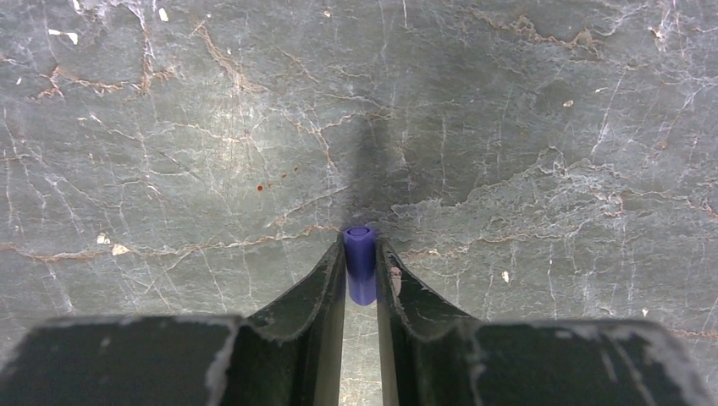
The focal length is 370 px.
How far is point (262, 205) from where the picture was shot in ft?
0.473

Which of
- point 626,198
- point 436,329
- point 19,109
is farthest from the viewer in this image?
point 626,198

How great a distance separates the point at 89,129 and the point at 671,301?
0.843ft

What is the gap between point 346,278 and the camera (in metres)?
0.148

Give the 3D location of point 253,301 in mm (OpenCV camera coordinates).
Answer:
(-48, 42, 158)

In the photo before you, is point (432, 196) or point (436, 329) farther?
point (432, 196)

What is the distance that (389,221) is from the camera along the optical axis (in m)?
0.149

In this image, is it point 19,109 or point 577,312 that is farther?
point 577,312

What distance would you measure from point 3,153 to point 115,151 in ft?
0.131

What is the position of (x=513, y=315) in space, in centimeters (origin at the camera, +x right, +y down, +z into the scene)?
(6.8, 5.1, 16.7)

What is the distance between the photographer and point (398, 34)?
0.416 feet

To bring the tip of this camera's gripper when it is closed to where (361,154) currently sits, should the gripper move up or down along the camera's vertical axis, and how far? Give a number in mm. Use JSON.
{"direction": "up", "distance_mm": 38}

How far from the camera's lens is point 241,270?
15.3 cm

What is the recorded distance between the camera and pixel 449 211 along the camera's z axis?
149 mm

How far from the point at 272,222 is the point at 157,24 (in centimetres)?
8.0

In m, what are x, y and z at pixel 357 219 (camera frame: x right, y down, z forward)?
(-0.003, 0.006, 0.148)

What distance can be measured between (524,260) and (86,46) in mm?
185

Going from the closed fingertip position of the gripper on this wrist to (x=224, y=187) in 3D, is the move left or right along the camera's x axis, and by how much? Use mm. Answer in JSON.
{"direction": "left", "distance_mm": 52}

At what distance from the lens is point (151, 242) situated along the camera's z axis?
5.79 inches

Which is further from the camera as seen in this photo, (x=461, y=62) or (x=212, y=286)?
(x=212, y=286)

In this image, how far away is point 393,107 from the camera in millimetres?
135

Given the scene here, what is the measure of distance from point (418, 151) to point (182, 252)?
0.104 meters

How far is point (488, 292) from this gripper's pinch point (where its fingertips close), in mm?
62

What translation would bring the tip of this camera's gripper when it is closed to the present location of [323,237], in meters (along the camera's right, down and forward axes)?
(-0.015, -0.005, 0.001)

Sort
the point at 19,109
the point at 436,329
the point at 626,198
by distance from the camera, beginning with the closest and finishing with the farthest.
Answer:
the point at 436,329
the point at 19,109
the point at 626,198

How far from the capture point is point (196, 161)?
0.451 ft

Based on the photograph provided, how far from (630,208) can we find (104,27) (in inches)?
8.29
